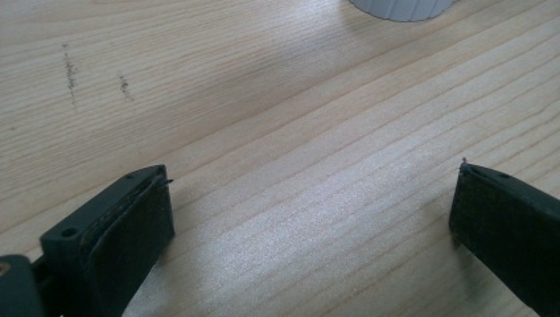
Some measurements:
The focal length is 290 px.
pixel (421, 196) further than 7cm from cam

Yes

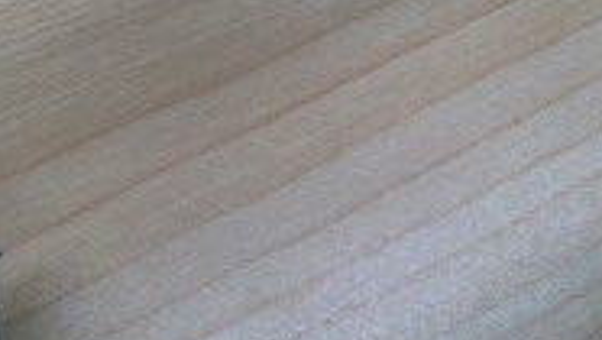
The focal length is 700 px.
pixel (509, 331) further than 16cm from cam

No

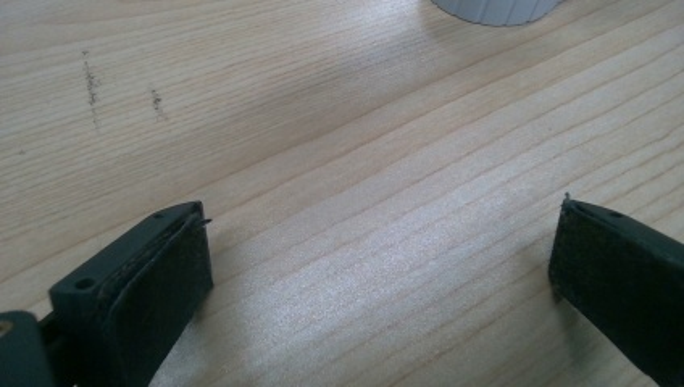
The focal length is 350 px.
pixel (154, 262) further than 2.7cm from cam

Yes

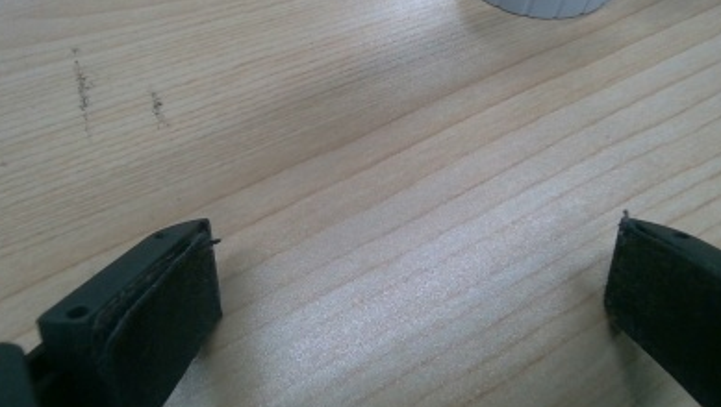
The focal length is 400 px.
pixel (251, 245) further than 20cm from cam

No

